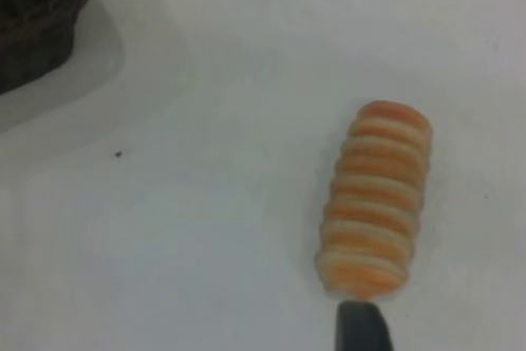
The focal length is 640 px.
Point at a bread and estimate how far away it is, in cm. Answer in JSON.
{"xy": [370, 224], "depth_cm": 42.0}
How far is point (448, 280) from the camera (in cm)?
44.3
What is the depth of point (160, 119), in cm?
51.1
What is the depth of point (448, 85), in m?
0.513
